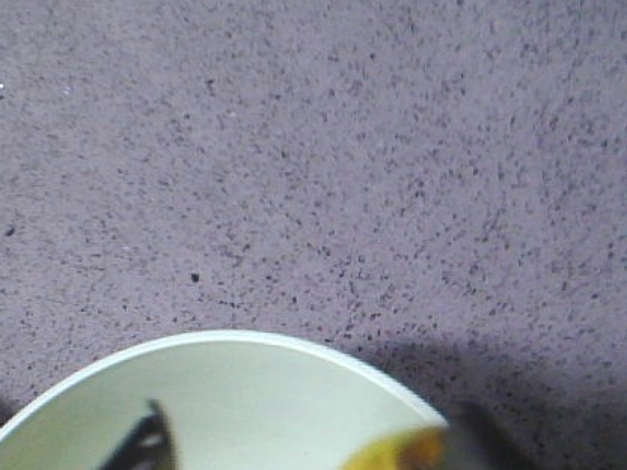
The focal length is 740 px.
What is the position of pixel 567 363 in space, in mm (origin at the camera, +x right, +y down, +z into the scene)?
(92, 47, 270)

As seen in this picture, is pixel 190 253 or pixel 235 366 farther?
pixel 190 253

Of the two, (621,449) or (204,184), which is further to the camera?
(204,184)

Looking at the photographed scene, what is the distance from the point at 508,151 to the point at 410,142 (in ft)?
0.147

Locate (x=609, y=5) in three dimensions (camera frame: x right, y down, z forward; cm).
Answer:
(13.2, -10.2, 33.9)

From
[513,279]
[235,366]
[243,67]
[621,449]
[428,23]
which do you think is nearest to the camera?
[235,366]

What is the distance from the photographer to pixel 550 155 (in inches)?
12.32

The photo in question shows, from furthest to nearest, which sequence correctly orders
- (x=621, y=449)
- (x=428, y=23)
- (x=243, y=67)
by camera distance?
1. (x=243, y=67)
2. (x=428, y=23)
3. (x=621, y=449)

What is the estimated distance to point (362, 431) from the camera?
0.217 metres

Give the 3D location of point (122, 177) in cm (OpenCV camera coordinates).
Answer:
(-10.4, -3.1, 40.0)

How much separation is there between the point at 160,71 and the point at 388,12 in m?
0.136

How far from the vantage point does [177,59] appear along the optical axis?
0.431m

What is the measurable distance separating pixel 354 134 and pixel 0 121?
0.244m

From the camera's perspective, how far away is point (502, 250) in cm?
30.0

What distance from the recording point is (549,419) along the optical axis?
26.2 cm

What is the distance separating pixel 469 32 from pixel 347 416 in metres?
0.218

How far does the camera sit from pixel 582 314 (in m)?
0.276

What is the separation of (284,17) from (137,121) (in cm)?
10.0

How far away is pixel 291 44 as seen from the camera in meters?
0.401

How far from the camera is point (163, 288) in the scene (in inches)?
13.85

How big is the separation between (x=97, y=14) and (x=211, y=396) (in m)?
0.338

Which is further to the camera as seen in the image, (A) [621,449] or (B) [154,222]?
(B) [154,222]

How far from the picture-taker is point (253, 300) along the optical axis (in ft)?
1.083
